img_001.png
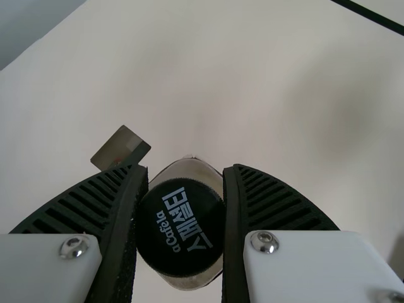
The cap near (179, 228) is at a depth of 9.8 cm.
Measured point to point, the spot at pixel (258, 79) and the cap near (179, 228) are 28.8 cm apart.
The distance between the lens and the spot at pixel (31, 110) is 33.3 cm.
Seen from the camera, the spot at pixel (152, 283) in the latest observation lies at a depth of 26.4 cm.
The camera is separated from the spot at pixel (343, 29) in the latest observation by 36.5 cm.
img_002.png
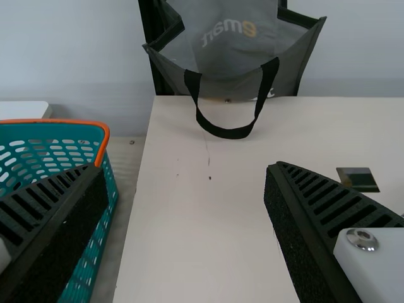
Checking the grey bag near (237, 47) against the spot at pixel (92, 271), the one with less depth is the spot at pixel (92, 271).
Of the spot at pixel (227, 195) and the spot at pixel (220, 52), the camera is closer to the spot at pixel (227, 195).
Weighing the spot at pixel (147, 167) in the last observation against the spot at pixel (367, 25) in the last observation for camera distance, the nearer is the spot at pixel (147, 167) in the last observation.
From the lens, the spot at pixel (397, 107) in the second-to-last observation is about 32.4 cm away.
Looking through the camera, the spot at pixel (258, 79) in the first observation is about 34.2 cm away.
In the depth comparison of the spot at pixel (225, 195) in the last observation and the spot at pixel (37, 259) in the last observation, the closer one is the spot at pixel (37, 259) in the last observation.
